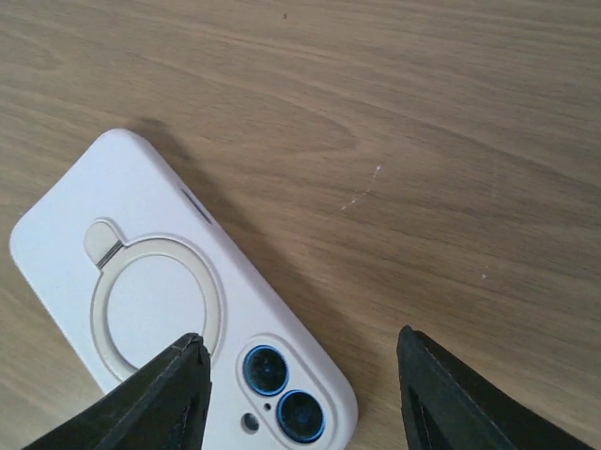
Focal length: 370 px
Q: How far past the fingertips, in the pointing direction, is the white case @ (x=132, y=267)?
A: Approximately 4.7 cm.
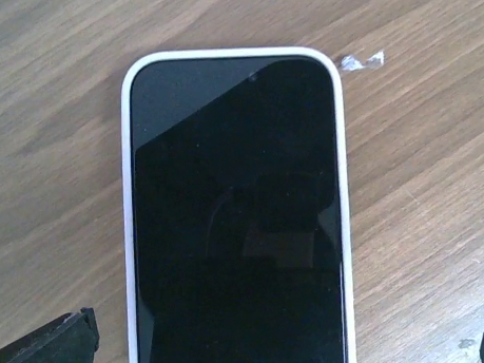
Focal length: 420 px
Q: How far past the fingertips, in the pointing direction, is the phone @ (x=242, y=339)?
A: Approximately 3.5 cm.
